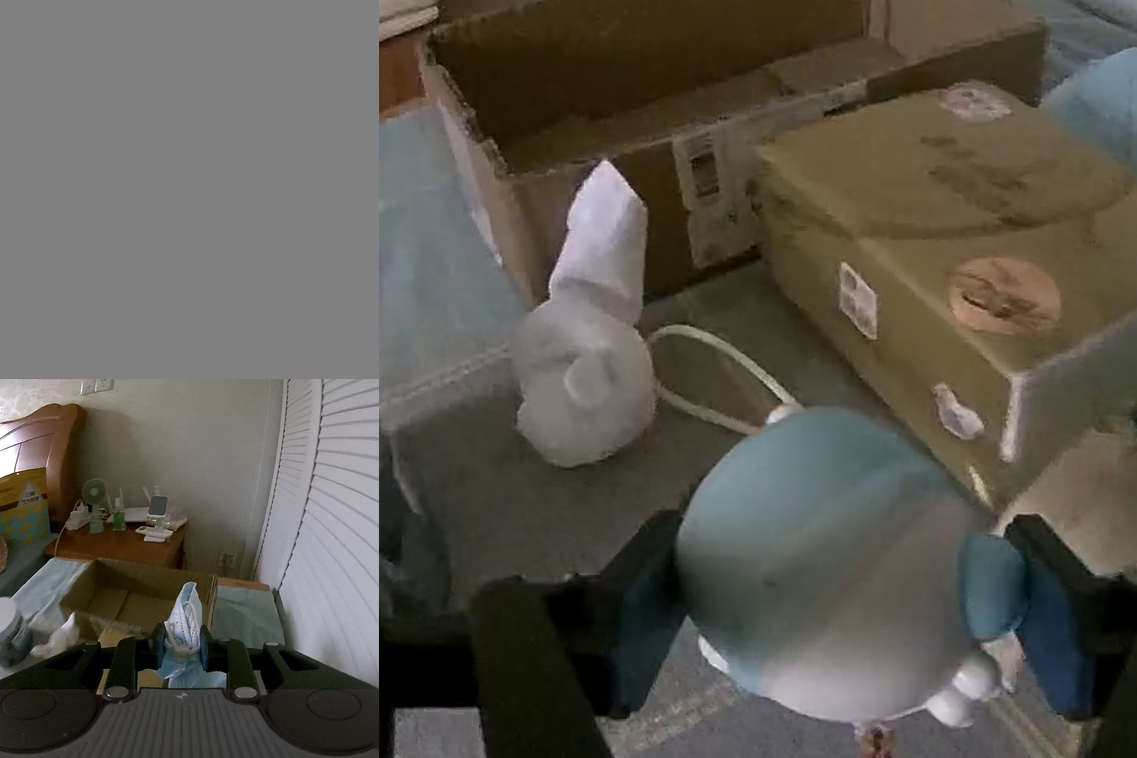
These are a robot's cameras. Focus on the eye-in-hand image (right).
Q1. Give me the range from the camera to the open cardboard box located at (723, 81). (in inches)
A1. Estimated at 18 in.

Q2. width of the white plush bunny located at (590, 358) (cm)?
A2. The white plush bunny located at (590, 358): about 4 cm.

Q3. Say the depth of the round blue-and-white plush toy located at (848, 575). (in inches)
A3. Roughly 5 in from the viewpoint.

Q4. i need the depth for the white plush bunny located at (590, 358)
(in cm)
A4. Estimated at 26 cm.

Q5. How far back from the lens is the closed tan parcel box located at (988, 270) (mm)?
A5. 251 mm.

